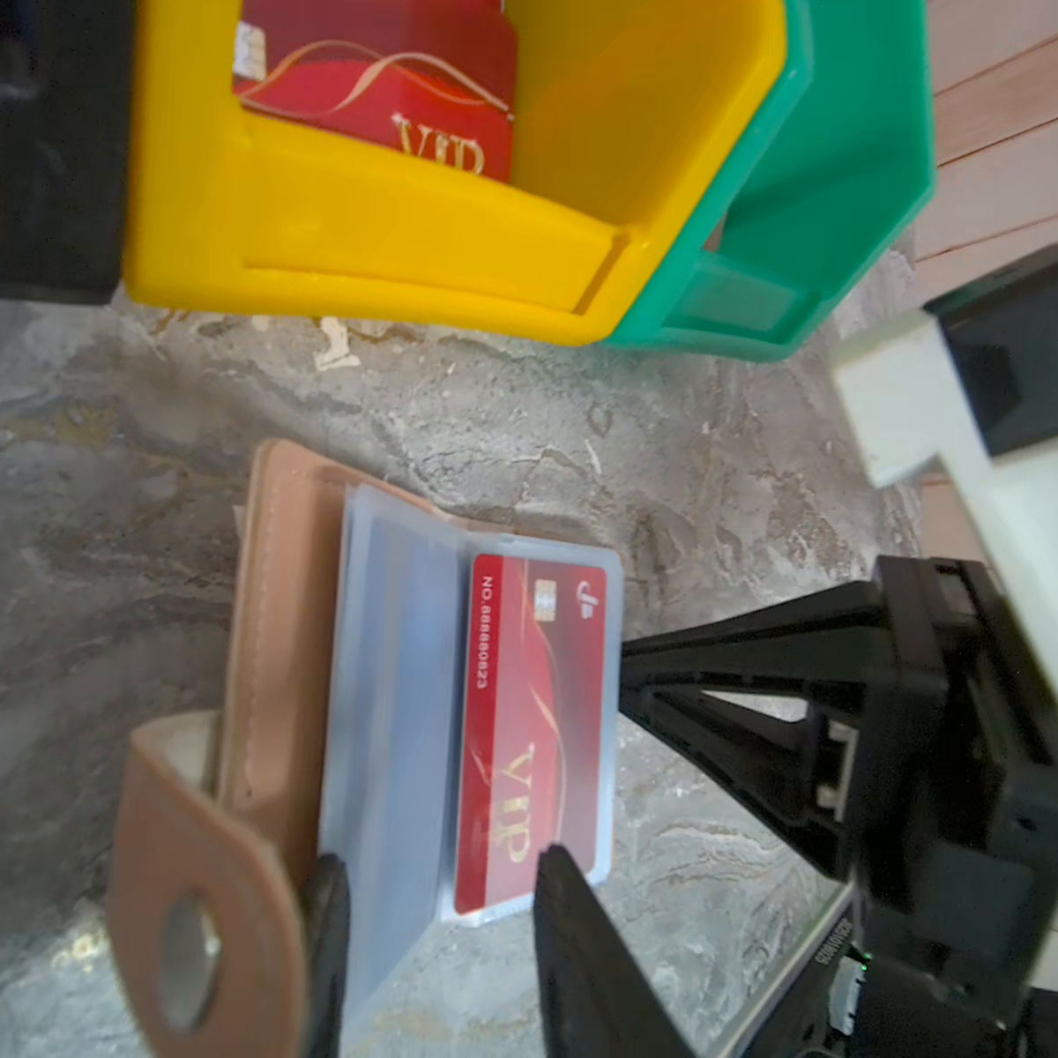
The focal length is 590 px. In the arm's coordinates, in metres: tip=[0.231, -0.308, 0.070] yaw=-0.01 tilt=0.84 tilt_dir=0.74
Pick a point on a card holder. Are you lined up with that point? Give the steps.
Card holder: at (265, 641)
Going straight down, the gripper lands at: (364, 830)
Offset right in the picture ~ -0.023 m
Offset up in the picture ~ 0.036 m
Picture right, in the arm's axes = (cos(yaw), sin(yaw)) = (cos(-0.01), sin(-0.01)) = (1.000, -0.010)
Picture up, in the arm's axes = (-sin(yaw), cos(yaw)) = (0.010, 1.000)
Move = offset right * picture right + offset up * picture up = -0.023 * (1.000, -0.010) + 0.036 * (0.010, 1.000) = (-0.023, 0.036) m
Target = tip + move = (0.231, -0.308) + (-0.023, 0.036) = (0.208, -0.272) m
Length of the move = sqrt((-0.023)**2 + 0.036**2) = 0.043 m
Lined up (within 0.02 m)? 0.043 >= 0.02, so no
